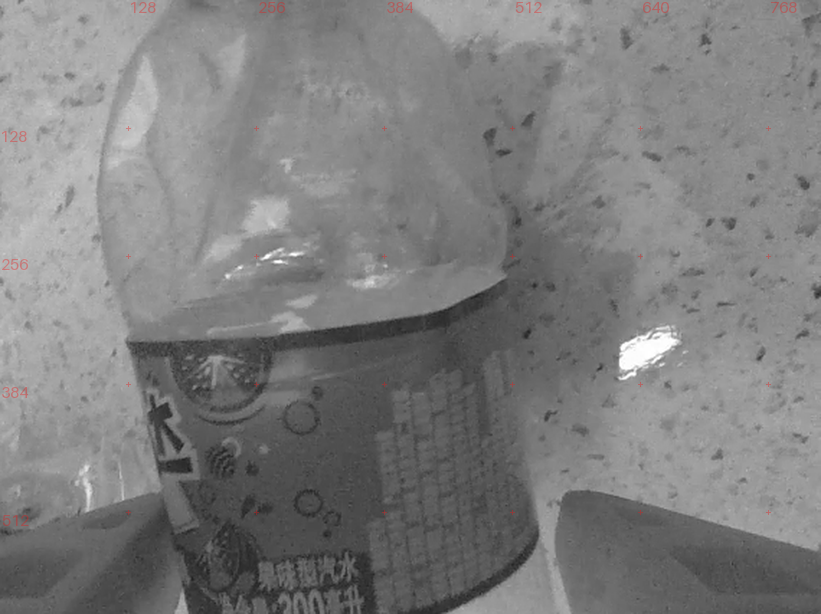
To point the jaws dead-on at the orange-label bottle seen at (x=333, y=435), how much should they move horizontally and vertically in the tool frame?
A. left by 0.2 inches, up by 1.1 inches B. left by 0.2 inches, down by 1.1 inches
A.
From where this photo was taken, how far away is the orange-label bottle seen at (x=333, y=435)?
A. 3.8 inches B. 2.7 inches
B.
